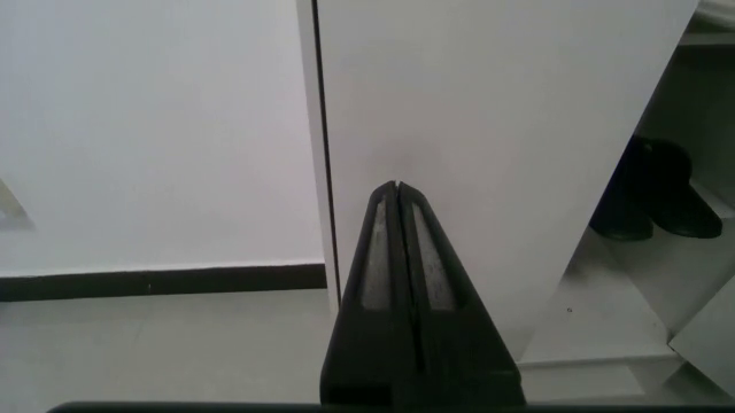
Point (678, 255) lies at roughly 51.2 centimeters from the camera.
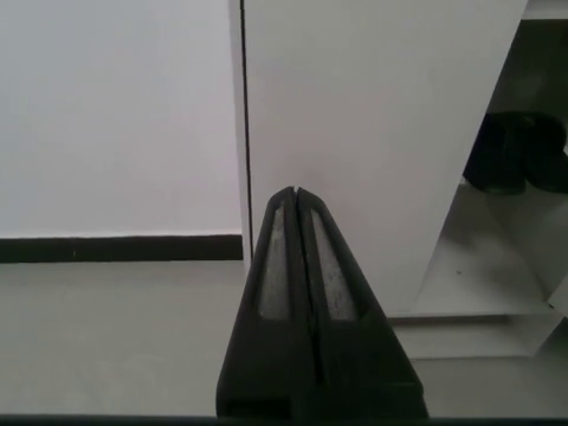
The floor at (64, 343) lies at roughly 68.4 centimeters from the camera.
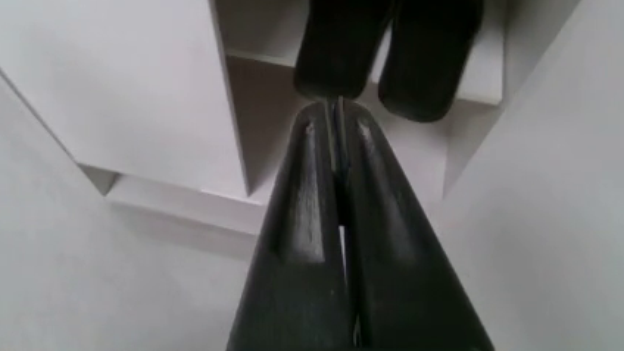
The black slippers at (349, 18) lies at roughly 45.5 centimeters from the camera.
